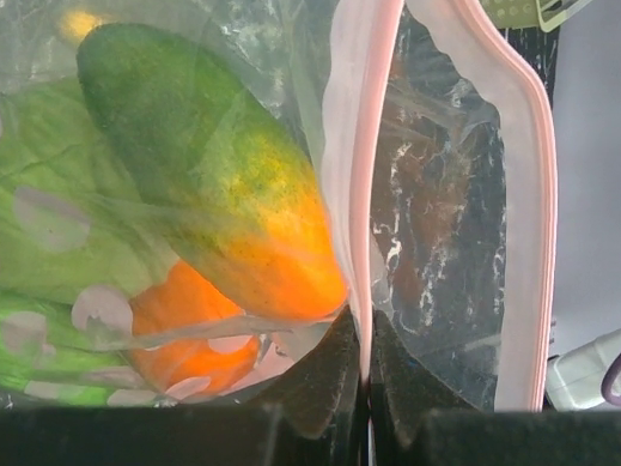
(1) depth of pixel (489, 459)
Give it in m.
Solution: Around 0.03 meters.
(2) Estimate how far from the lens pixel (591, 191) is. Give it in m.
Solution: 0.74 meters or so.
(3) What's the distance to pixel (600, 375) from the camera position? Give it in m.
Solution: Around 0.46 meters.
